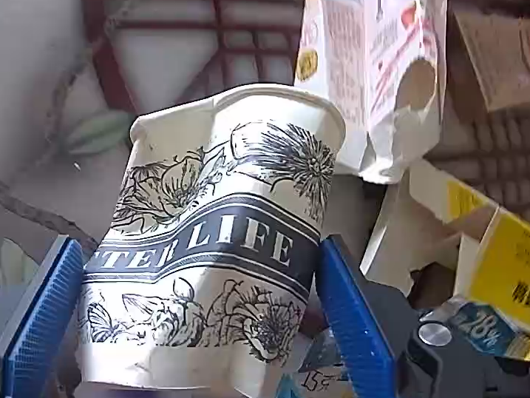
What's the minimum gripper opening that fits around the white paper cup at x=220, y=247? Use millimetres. Somewhere near 55 mm.
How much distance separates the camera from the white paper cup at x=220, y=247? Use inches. About 3.9 in from the camera.
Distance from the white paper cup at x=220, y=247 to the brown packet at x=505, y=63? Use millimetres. Around 204 mm, point to point.
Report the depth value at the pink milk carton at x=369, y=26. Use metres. Around 0.184 m.
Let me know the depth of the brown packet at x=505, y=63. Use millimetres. That's 206 mm.
